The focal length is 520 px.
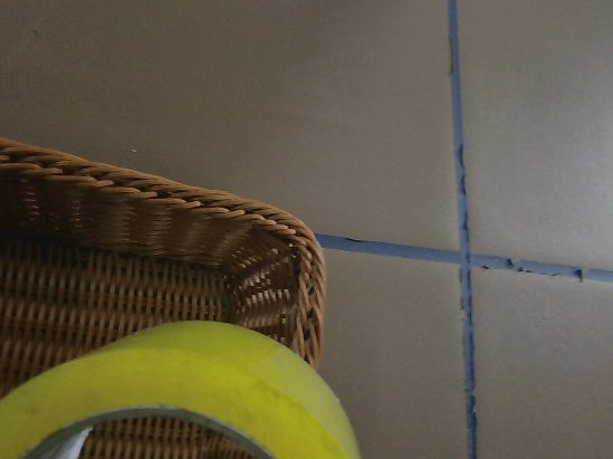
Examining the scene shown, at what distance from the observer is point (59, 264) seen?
0.972ft

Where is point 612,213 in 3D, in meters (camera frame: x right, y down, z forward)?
(0.291, -0.015, 0.495)

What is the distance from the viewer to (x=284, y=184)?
0.37 meters

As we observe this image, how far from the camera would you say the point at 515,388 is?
1.355ft

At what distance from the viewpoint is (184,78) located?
35.7cm

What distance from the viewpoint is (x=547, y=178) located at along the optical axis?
471 millimetres

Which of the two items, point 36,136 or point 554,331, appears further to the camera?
point 554,331

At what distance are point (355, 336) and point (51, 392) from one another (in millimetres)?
271

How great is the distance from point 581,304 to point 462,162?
0.17 m

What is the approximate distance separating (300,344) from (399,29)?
0.29 metres

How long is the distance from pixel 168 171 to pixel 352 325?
165 mm

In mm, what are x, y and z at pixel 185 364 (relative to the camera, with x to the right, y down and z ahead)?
(-28, 31, 119)

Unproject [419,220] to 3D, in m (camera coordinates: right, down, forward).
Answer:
(0.089, -0.007, 0.408)

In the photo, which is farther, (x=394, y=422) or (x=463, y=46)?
(x=463, y=46)

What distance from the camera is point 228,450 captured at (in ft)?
0.96

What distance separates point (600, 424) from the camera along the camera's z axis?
0.44m

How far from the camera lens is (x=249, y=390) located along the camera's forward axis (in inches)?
4.63

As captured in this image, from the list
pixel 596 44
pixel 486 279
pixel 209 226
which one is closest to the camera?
pixel 209 226

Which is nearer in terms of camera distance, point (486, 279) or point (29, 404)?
point (29, 404)

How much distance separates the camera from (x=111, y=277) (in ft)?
1.00

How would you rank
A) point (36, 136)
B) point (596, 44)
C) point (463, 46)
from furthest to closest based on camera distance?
point (596, 44), point (463, 46), point (36, 136)

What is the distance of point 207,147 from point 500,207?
9.94 inches

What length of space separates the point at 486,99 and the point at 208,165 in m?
0.26
